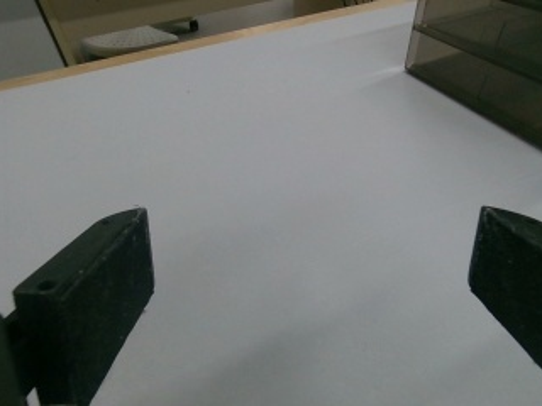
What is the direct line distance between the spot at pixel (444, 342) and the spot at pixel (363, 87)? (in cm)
That's roughly 20.0 cm.

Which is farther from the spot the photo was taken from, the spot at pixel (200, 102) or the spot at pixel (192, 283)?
The spot at pixel (200, 102) is deeper.

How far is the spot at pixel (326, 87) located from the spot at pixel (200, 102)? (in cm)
Straight line: 9.6 cm.

